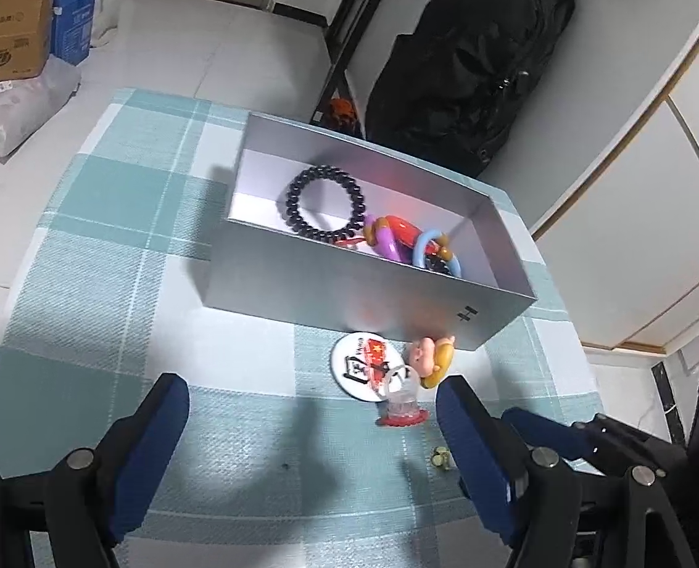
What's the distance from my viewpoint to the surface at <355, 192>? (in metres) 0.227 m from the camera.
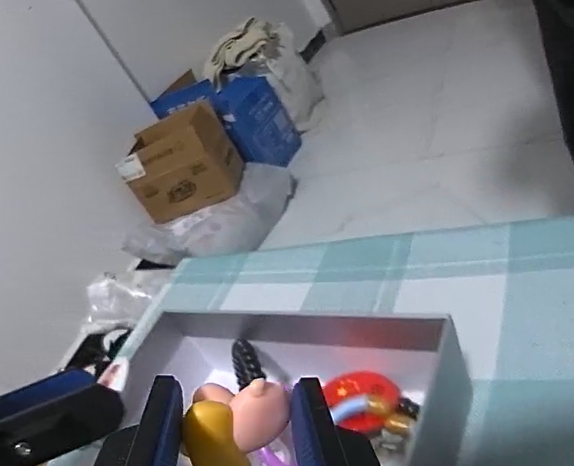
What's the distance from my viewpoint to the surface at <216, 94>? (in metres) 1.304 m from the camera.
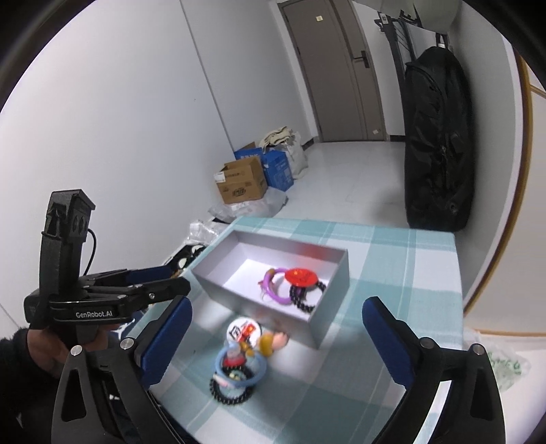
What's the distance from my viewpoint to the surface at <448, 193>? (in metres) 0.315 m from the camera.
